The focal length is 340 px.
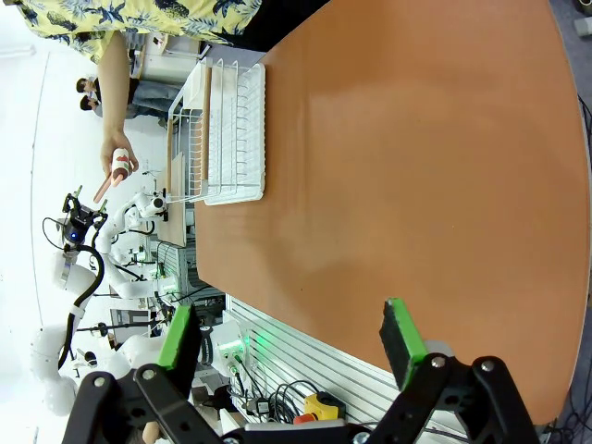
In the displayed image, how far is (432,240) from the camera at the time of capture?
0.380 metres

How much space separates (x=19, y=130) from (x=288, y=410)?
3774 mm

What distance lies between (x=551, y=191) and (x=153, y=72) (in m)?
3.548

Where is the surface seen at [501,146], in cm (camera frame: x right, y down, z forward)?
(21.2, -8.5, 29.4)

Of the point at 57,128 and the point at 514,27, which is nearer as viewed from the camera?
the point at 514,27

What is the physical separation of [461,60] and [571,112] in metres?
0.151

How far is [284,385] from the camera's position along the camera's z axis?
861 mm

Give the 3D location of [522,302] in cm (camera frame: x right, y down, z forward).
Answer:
(22.4, 7.4, 27.5)

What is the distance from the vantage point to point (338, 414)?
630 millimetres

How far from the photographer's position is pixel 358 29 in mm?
483

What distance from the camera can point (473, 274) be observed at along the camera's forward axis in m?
0.329

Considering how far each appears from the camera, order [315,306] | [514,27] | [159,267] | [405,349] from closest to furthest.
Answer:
[405,349] → [514,27] → [315,306] → [159,267]

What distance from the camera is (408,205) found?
1.356 feet

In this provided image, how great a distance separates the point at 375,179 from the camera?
467 millimetres

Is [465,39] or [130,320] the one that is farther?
[130,320]

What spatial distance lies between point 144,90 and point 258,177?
284.9 cm

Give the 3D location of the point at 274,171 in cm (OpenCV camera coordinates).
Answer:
(-5.0, -12.8, 74.5)

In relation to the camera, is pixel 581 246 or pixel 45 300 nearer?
pixel 581 246

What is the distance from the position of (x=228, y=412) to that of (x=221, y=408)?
4.22 inches

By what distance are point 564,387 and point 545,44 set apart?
13.23 inches

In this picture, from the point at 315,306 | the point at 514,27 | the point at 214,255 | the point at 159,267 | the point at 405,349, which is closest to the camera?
the point at 405,349

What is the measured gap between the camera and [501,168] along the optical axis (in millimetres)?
296

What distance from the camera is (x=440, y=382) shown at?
9.5cm
